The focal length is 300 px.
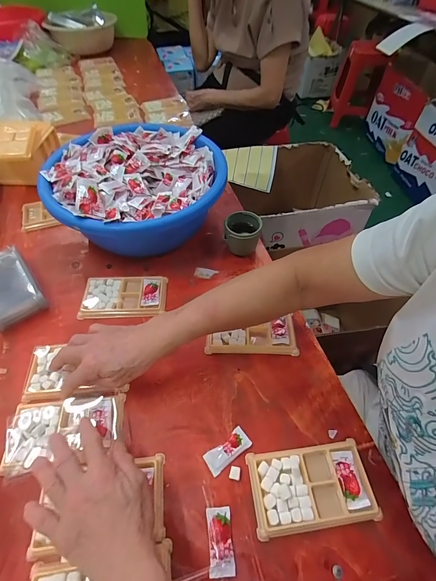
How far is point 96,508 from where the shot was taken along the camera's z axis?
0.868 feet

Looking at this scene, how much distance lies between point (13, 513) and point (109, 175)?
1.550 feet

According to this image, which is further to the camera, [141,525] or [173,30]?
[173,30]

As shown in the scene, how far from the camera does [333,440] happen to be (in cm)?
37.7

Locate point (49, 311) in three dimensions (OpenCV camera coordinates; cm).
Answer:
(-27.6, 3.4, 48.6)

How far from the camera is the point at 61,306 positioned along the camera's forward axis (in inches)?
19.40

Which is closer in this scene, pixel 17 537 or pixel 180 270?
pixel 17 537

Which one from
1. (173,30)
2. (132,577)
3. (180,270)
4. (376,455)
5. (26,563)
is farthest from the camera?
(173,30)

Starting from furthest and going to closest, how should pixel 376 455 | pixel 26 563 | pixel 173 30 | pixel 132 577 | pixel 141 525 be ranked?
pixel 173 30
pixel 376 455
pixel 26 563
pixel 141 525
pixel 132 577

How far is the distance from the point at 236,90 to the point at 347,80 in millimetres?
1655

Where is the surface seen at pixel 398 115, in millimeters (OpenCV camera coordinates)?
(1110, -1073, 1821)

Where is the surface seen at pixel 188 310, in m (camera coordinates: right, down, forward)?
(-0.037, 0.025, 0.364)

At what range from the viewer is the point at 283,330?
1.497 ft

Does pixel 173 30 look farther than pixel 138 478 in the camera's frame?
Yes

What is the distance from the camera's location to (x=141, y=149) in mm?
571

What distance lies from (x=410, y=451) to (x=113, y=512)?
27.3 centimetres

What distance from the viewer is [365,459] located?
1.191ft

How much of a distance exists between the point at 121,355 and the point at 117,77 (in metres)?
1.125

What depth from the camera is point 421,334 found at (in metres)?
0.255

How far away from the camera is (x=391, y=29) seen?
170.1cm

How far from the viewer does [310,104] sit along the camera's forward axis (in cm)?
237.3

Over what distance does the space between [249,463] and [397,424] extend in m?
0.172

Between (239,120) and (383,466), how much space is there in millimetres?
1171
